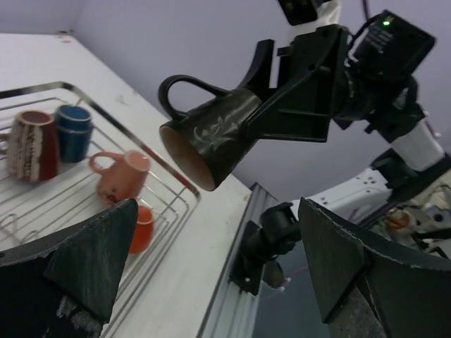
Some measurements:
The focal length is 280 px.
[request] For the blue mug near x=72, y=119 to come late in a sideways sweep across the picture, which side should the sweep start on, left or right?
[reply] right
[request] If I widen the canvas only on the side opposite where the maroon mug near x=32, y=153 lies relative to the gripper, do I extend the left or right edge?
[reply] right
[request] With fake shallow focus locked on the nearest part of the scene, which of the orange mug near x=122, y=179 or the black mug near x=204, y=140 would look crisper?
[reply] the black mug
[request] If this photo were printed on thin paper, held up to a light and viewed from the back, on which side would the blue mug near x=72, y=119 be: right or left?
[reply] right
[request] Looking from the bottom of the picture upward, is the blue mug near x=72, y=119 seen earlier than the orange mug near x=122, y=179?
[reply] no
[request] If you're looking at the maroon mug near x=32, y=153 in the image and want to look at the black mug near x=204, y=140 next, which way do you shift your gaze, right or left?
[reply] right
